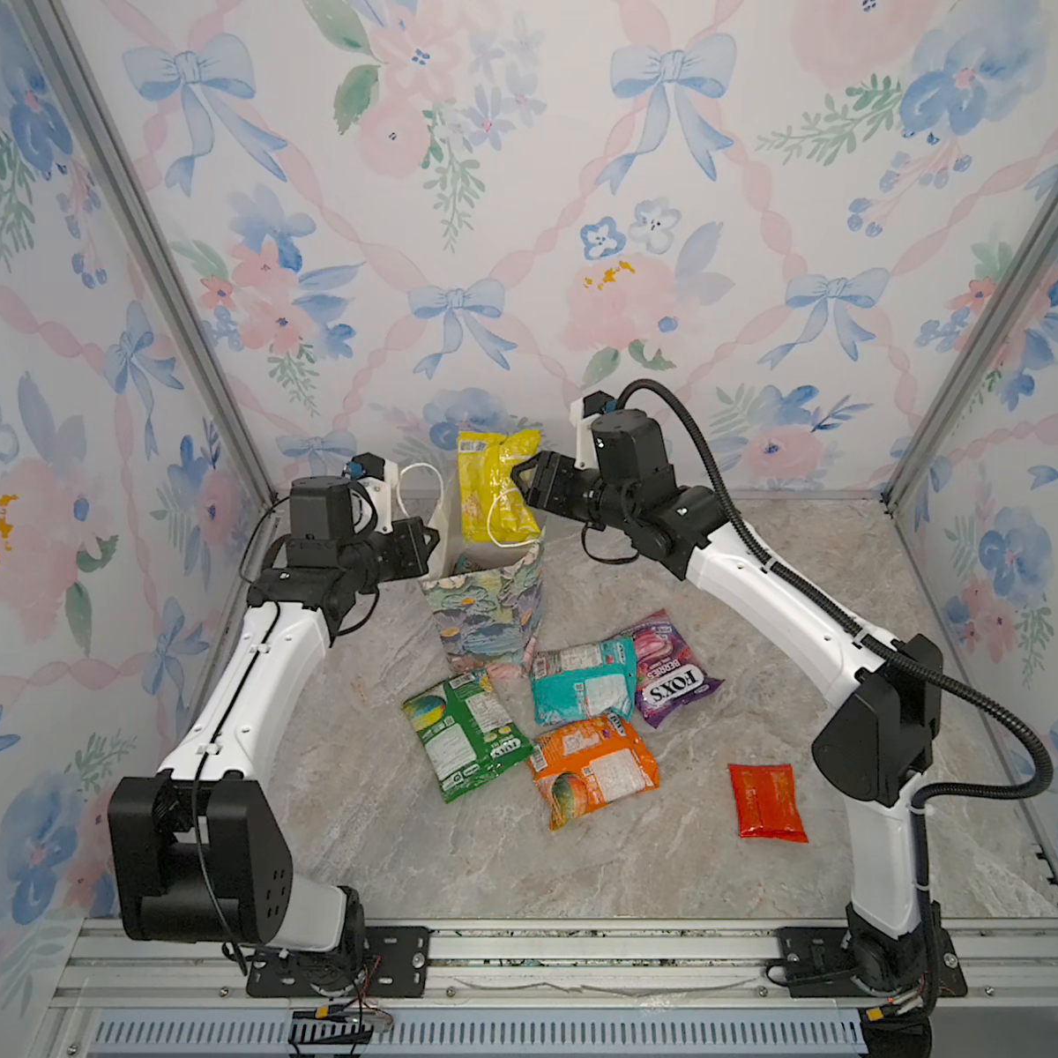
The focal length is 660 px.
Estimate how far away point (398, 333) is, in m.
1.02
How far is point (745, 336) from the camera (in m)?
1.03
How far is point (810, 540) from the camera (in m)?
1.17
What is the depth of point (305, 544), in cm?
63.6
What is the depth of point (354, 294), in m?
0.97
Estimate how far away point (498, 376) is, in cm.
107.7
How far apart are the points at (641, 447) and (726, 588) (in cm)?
15.3
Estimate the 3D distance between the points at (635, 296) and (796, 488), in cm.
52.3
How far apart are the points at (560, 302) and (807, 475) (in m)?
0.59
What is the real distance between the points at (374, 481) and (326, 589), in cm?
18.7
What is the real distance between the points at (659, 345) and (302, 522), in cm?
65.8
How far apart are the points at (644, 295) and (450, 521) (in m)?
0.45
